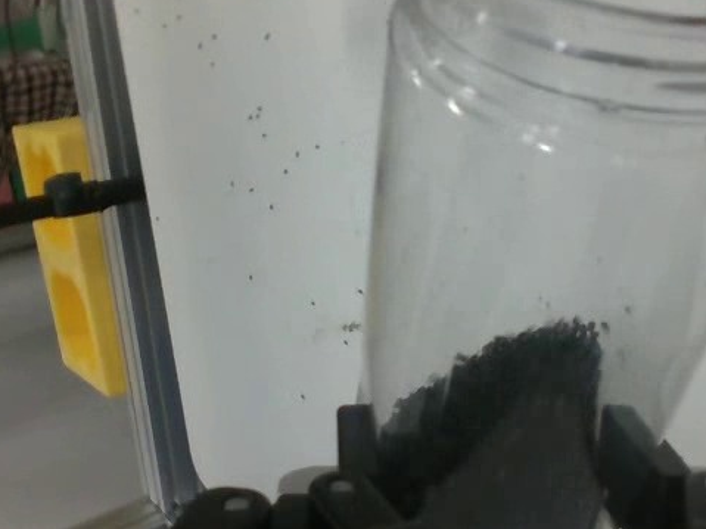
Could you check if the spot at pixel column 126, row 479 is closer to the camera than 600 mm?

Nope.

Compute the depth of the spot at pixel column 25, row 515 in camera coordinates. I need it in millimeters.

1166 mm.

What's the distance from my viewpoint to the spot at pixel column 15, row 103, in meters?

1.423 m.

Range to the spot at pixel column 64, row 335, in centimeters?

109.8 cm.

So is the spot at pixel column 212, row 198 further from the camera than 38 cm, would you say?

Yep.

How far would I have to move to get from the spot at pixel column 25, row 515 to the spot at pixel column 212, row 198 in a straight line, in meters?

0.736 m.

